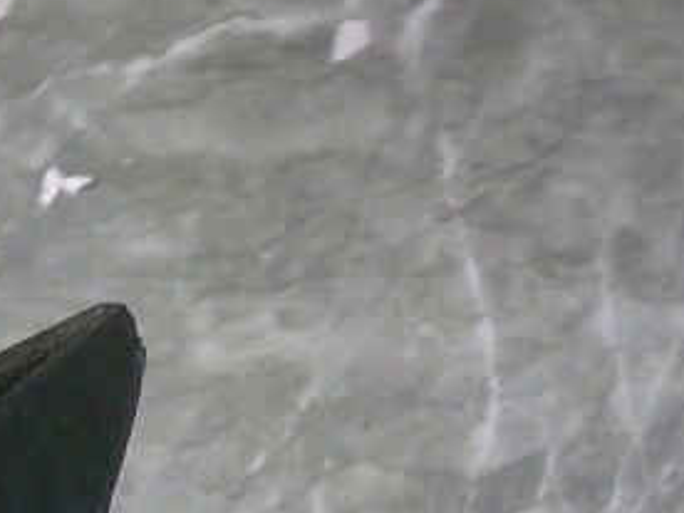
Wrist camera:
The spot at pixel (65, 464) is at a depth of 0.126 meters.
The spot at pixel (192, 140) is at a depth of 0.228 meters.
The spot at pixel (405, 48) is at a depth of 0.230 meters.
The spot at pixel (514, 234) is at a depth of 0.239 meters.
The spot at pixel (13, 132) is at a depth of 0.223 meters.
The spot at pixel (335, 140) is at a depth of 0.231 meters.
